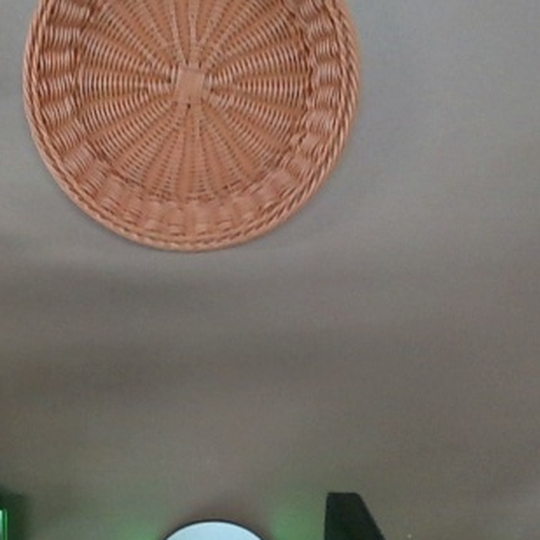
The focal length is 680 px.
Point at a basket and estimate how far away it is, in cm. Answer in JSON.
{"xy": [191, 72], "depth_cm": 62.3}
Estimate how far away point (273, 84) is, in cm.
62.4
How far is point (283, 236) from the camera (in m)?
0.680
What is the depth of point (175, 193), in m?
0.656
